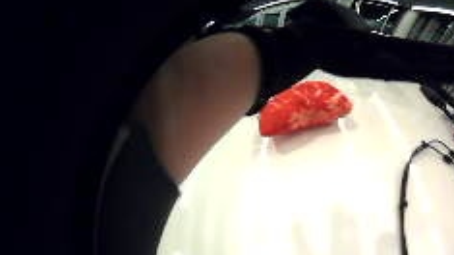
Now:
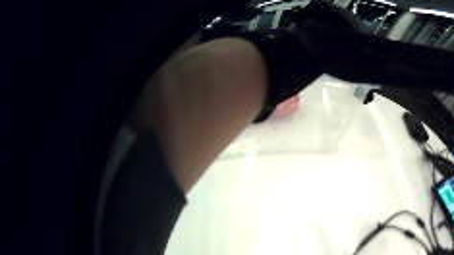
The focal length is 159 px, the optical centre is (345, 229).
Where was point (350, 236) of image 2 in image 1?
[399, 148]
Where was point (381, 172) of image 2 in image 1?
[413, 116]
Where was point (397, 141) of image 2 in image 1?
[420, 102]
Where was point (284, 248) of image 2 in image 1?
[340, 146]
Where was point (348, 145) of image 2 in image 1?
[383, 97]
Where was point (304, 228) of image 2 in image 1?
[357, 136]
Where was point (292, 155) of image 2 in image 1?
hidden
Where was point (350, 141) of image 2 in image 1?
[384, 95]
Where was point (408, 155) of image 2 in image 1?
[432, 112]
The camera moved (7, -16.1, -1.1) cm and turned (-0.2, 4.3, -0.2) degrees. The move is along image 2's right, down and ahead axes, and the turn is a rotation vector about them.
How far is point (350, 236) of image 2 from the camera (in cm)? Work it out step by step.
Same point in image 1: (399, 148)
Lens distortion: too large to triangulate
Depth by eye ≈ 27.0 cm
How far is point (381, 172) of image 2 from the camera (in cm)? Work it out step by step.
Same point in image 1: (413, 116)
Lens distortion: too large to triangulate
Depth by eye ≈ 32.9 cm
